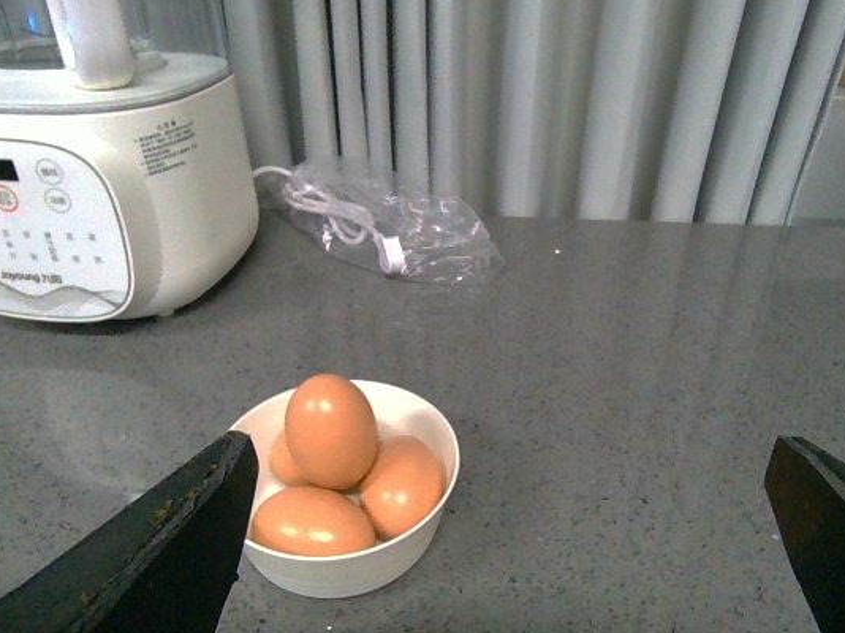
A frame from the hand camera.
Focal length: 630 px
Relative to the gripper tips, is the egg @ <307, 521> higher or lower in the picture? Lower.
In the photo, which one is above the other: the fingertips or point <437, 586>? The fingertips.
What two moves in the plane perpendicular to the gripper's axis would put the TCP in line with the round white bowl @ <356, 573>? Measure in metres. Left by 0.049 metres, down by 0.164 metres.
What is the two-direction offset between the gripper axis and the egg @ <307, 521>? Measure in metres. Left by 0.072 metres, down by 0.151 metres.
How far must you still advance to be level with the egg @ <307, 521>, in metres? 0.119 metres.
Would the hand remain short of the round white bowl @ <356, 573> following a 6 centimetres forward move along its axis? Yes.
